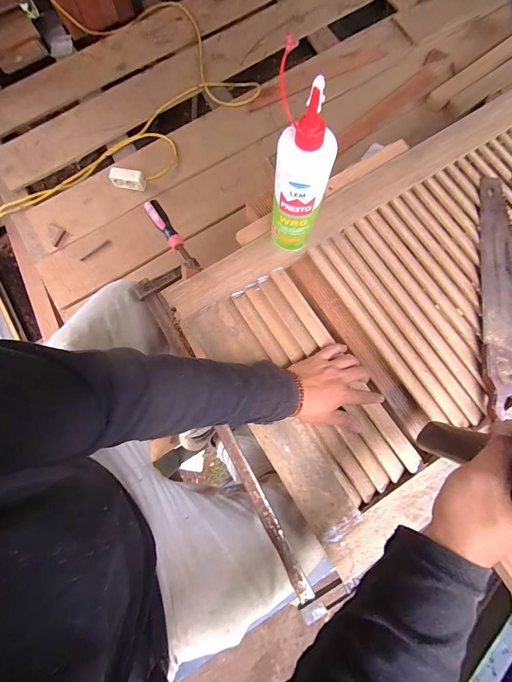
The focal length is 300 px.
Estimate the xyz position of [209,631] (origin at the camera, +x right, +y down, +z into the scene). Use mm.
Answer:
(-58, 363, 370)

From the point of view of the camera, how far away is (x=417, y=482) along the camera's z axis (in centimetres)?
42.5

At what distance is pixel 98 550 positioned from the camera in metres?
0.256

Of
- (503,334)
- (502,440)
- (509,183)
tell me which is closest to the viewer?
(502,440)

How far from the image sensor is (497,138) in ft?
1.790

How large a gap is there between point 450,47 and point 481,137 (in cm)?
102.4

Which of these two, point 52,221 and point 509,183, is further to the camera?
point 52,221

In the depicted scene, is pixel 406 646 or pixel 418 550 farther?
pixel 418 550

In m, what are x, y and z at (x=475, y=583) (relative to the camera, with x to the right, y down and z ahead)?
(0.169, 0.187, 0.228)

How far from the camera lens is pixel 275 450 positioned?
0.437 meters

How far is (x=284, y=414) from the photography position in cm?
39.6

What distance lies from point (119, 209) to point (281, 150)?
891 millimetres

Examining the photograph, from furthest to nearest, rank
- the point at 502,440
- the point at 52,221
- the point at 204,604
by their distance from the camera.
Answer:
the point at 52,221
the point at 204,604
the point at 502,440

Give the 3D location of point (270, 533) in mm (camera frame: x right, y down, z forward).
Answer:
(21, 277, 425)

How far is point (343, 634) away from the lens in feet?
0.878

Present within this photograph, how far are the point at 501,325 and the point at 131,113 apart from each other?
1280 mm

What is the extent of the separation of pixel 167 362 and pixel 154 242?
0.808 m

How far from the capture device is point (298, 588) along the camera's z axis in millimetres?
412

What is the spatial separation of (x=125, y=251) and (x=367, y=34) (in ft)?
4.121

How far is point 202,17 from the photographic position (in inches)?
45.12

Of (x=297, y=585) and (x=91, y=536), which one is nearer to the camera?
(x=91, y=536)

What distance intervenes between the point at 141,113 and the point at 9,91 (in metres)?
0.504

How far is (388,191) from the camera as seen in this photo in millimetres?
521
